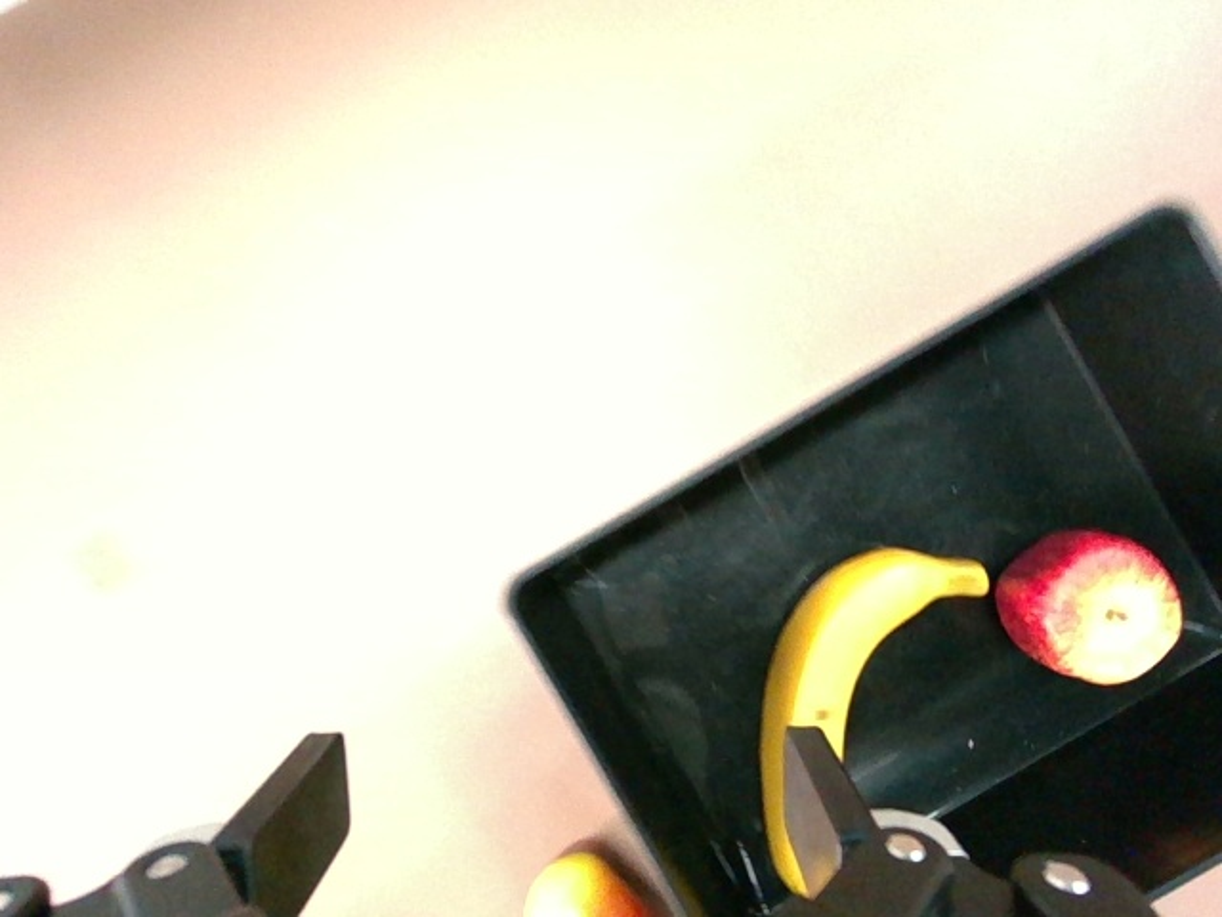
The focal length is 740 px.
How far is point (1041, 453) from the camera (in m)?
0.394
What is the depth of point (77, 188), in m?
0.394
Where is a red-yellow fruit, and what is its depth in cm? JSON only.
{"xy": [581, 891], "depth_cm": 35.6}
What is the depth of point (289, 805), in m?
0.124
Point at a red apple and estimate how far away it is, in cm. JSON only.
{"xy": [1089, 608], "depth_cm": 33.1}
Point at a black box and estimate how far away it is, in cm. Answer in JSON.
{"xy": [632, 631], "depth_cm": 39.3}
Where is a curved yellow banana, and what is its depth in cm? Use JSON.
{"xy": [825, 639], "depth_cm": 35.7}
